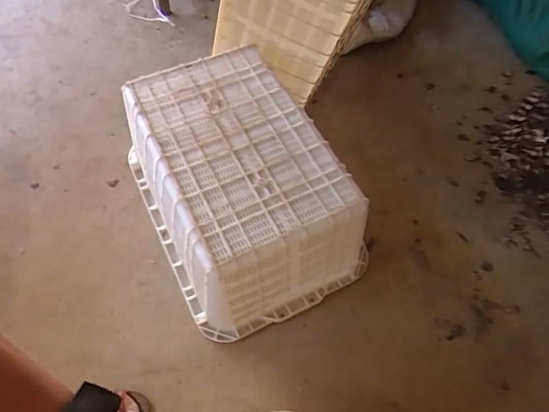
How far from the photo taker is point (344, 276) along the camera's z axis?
1009 mm

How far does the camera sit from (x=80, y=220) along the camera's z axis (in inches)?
42.45

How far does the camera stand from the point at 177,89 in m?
0.96

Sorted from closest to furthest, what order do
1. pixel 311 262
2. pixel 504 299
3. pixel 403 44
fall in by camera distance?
pixel 311 262 < pixel 504 299 < pixel 403 44

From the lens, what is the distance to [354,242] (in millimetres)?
887

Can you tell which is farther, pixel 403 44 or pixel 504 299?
pixel 403 44

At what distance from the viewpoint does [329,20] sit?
0.94m

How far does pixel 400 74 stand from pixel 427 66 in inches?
3.99

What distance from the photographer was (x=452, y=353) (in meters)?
0.95

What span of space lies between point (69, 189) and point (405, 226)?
2.943ft

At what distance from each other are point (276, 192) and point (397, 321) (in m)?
0.44

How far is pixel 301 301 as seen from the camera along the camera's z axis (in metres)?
0.98

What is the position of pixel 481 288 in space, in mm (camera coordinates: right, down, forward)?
(508, 203, 1028)

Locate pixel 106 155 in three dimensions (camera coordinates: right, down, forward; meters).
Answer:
(-0.467, -0.142, 1.168)

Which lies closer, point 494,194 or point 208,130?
point 208,130

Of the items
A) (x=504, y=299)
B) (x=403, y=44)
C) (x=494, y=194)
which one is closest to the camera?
(x=504, y=299)

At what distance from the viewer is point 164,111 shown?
920 mm

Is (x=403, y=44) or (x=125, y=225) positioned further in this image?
(x=403, y=44)

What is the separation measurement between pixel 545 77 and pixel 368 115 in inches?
23.78

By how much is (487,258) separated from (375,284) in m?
0.30

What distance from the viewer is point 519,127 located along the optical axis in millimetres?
1238

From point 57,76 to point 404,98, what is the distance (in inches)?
42.81

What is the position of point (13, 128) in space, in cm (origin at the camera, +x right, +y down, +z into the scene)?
(-76.1, -22.6, 122.5)
